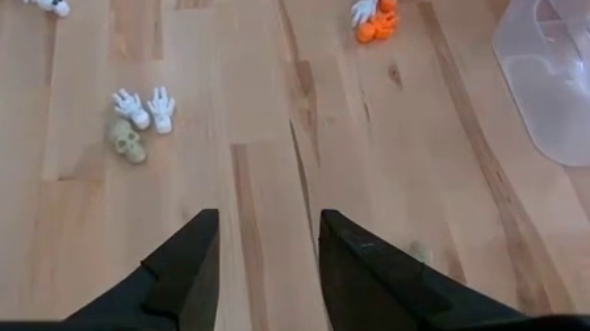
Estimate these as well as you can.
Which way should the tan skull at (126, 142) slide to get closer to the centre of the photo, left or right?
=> right
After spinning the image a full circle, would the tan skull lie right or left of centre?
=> left
